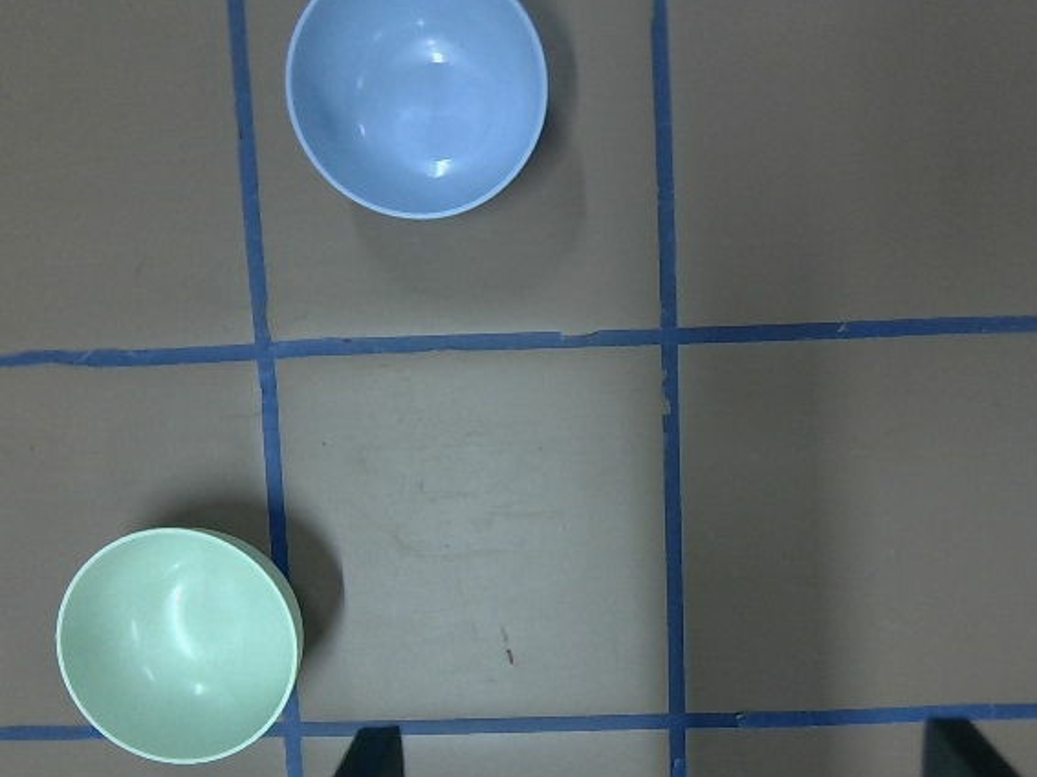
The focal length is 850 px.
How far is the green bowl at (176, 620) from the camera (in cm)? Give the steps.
Physical size ≈ 13.1 cm
Edges: (179, 530), (179, 763)
Size in the image = 763 - 530 = 233 px
Depth = focal length · physical size / size in the image = 850 · 13.1 / 233 = 47.8 cm
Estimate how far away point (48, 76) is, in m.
0.490
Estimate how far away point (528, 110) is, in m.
0.454
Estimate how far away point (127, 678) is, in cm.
50.0
